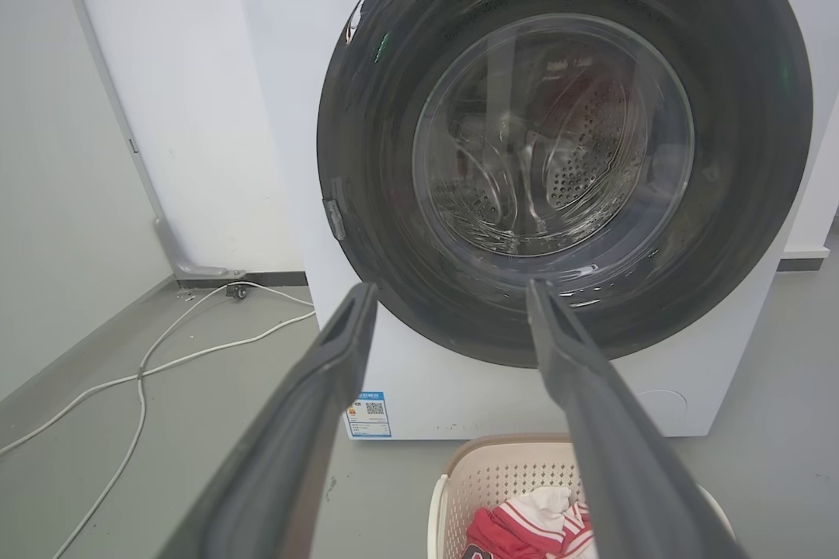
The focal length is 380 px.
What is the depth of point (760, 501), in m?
0.56
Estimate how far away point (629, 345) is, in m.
0.47
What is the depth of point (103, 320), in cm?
93.8
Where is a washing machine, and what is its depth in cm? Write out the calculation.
Pixel: (568, 142)
Edges: (294, 220), (792, 220)
Span in pixels = 792 - 294 = 498 px
Real span: about 54.8 cm
Distance from the camera = focal length * real span / span in pixels = 380 * 54.8 / 498 = 41.8 cm
